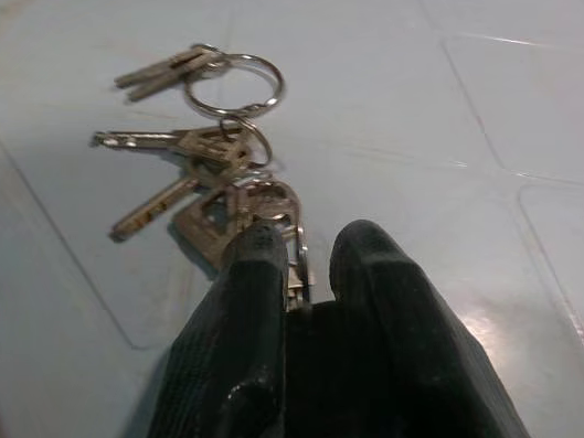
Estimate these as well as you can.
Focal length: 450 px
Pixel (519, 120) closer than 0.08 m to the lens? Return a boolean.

false

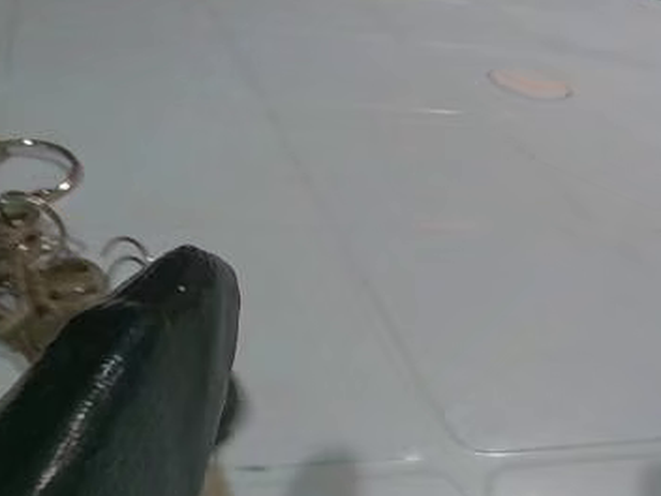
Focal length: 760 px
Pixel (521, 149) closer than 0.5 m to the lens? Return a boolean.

true

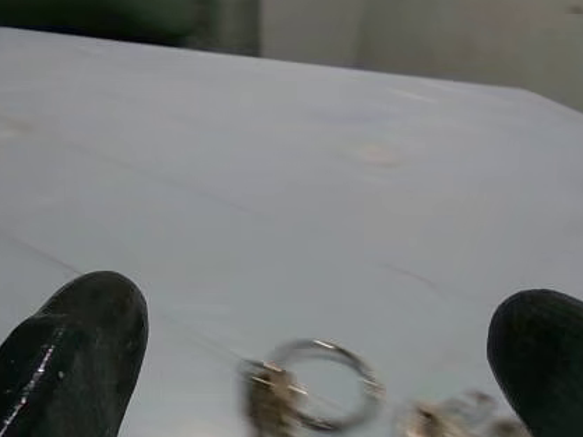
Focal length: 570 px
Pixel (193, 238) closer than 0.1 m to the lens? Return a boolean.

false

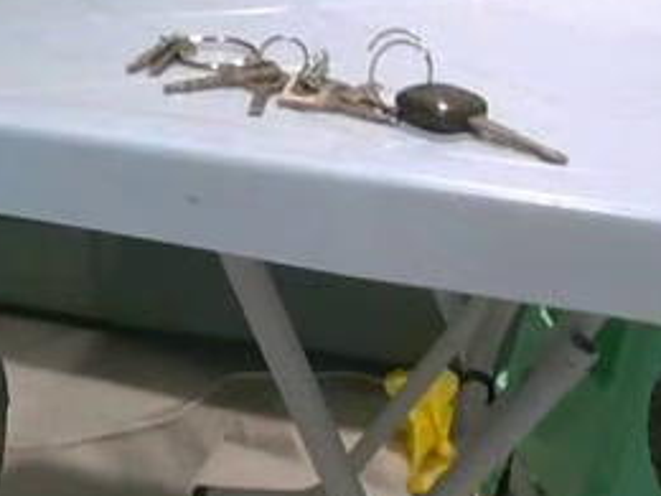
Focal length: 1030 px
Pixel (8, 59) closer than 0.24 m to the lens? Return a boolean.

false

